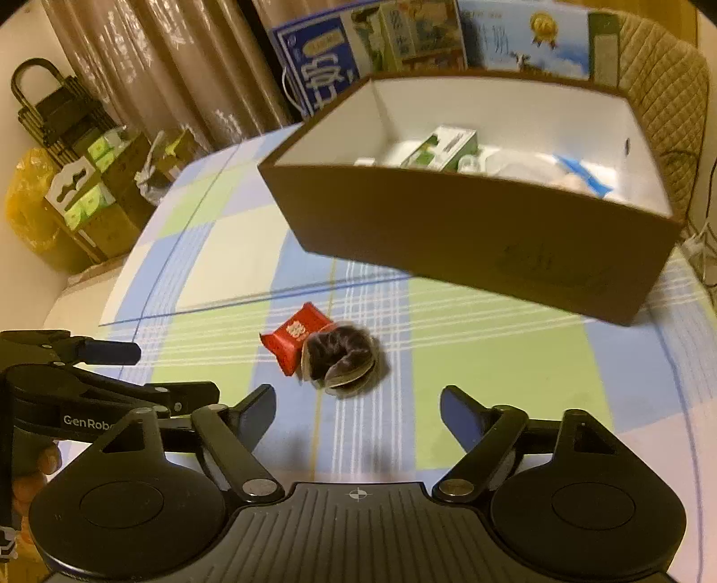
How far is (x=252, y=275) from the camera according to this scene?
0.376 m

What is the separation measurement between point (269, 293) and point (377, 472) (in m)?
0.218

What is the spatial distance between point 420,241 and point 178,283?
0.335 meters

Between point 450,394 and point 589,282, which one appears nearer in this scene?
point 450,394

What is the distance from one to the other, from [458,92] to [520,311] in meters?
0.290

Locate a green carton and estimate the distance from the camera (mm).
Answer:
[442,147], 366 mm

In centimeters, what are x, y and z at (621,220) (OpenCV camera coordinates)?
(15.8, -5.4, 15.0)

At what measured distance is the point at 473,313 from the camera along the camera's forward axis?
271mm

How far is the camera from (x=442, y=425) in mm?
224

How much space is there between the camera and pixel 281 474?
0.764ft

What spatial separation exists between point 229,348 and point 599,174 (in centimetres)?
48.2

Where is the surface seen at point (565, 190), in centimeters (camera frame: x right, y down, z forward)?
(12.0, -7.0, 15.9)

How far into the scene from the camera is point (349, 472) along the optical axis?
22.1 cm

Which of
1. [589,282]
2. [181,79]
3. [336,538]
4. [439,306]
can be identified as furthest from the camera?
[181,79]

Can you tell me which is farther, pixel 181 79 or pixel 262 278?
pixel 181 79

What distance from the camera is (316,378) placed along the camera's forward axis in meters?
0.256

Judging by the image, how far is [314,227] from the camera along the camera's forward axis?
0.319 metres

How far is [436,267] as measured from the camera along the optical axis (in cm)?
28.5
